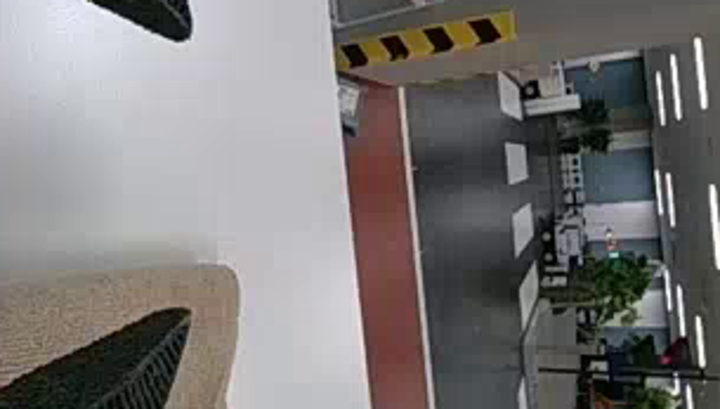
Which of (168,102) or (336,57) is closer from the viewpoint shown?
(168,102)

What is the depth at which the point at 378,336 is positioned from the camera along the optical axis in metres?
2.765

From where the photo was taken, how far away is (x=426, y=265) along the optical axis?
3.538m

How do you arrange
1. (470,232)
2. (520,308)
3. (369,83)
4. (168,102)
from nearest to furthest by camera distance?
(168,102)
(369,83)
(470,232)
(520,308)

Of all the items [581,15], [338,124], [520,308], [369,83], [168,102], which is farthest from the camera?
[520,308]

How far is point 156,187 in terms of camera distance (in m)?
0.304

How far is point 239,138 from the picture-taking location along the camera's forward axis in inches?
14.55

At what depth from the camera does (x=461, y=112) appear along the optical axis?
462.1 cm

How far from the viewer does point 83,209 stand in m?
0.263

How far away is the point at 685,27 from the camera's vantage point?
202.0 cm

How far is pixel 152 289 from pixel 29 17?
0.470 feet

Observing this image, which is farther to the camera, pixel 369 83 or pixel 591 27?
pixel 369 83

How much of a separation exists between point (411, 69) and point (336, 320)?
6.850ft

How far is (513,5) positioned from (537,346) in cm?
575.6

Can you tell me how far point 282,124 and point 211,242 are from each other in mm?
121

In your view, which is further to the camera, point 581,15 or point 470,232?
point 470,232

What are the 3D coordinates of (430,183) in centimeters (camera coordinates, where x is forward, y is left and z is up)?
(370.8, -52.1, 15.7)

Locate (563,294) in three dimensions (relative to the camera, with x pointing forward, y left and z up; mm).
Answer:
(8330, -3365, -1486)

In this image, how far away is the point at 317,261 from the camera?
452mm

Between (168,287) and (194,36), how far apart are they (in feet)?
0.525

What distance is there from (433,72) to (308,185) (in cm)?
222.8

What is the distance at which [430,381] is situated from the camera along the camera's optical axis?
134.82 inches

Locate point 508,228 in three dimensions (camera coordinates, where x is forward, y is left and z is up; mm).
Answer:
(6351, -1876, -296)
